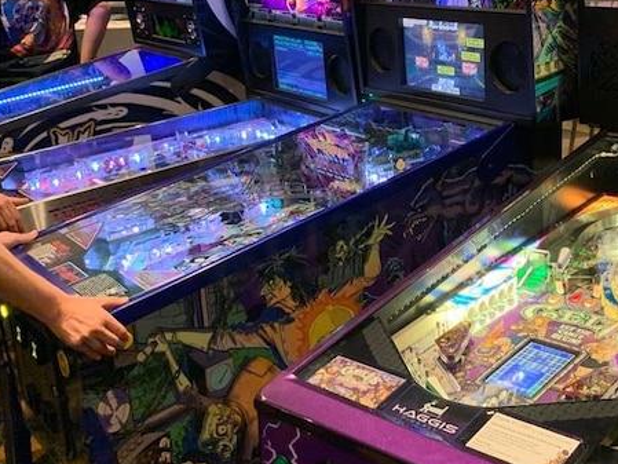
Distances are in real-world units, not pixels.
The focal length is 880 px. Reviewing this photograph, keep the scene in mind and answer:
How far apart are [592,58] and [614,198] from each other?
1.10ft

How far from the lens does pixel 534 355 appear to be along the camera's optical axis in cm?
152

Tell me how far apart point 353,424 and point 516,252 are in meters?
0.71

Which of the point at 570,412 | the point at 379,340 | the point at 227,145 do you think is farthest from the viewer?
the point at 227,145

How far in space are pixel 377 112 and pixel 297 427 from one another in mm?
1462

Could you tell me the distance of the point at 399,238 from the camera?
7.21 ft

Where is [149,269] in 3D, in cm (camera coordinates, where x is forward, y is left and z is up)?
(193, 34, -8)

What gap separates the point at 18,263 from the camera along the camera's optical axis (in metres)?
1.68

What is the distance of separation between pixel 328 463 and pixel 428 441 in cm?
19

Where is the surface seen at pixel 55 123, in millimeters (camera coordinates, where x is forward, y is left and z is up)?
(3213, 891, 387)

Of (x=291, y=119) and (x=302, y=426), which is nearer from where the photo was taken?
(x=302, y=426)

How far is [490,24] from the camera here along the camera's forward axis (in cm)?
217

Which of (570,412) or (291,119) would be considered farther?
(291,119)

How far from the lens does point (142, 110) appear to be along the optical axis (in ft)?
10.9

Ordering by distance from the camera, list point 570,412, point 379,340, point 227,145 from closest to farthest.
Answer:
point 570,412 < point 379,340 < point 227,145

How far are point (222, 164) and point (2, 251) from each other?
3.10 feet

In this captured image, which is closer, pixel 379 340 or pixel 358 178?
pixel 379 340

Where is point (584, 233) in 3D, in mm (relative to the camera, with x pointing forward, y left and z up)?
(1927, -620, -4)

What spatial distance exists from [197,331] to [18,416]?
562 millimetres

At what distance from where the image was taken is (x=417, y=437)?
4.05 ft

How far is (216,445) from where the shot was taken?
1.99m

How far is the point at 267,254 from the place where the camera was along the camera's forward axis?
190cm

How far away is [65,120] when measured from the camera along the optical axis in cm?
321
